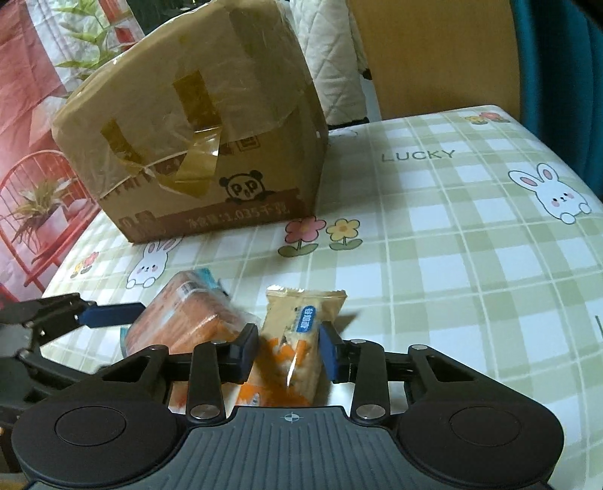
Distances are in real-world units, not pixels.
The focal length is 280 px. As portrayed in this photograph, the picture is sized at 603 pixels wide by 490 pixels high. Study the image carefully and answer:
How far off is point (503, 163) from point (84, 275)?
67.3cm

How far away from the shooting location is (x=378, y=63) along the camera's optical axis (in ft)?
1.55

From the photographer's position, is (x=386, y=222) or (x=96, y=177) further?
(x=96, y=177)

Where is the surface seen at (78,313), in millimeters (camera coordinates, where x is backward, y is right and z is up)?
(-181, -179, -42)

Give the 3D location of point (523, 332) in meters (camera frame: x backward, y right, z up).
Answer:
(-0.145, 0.162, -0.048)

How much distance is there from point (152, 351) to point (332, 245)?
7.99 inches

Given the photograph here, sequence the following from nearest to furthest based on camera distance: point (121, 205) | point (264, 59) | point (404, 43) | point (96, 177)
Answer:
point (264, 59)
point (96, 177)
point (121, 205)
point (404, 43)

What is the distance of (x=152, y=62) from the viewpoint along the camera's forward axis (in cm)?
17.9

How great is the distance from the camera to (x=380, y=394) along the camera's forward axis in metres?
0.06

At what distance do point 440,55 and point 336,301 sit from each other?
1.796 ft

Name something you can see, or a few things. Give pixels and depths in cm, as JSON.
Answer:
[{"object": "wooden panel", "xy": [433, 53], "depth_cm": 38.7}, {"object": "tablecloth", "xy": [452, 244], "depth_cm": 21.5}]

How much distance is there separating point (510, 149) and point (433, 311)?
0.27 m

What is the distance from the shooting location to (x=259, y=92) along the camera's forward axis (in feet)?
0.66

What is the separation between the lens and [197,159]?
220mm

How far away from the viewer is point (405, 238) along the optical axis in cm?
23.8

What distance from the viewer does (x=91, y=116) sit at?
0.22 metres

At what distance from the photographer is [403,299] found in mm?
201

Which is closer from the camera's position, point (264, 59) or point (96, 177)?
point (264, 59)
